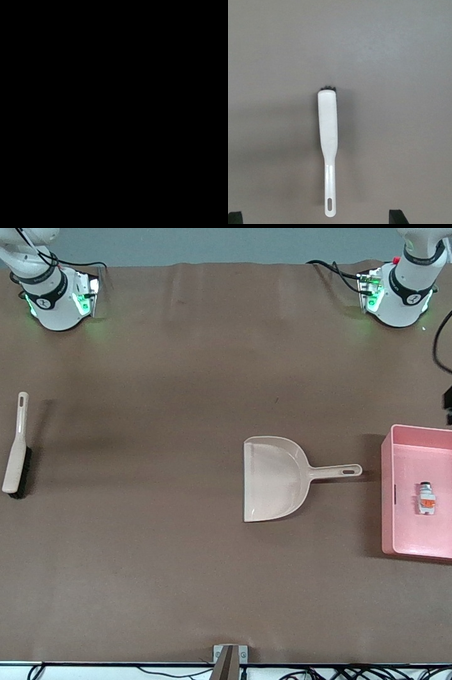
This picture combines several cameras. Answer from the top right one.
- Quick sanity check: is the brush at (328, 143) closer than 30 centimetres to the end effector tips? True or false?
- false
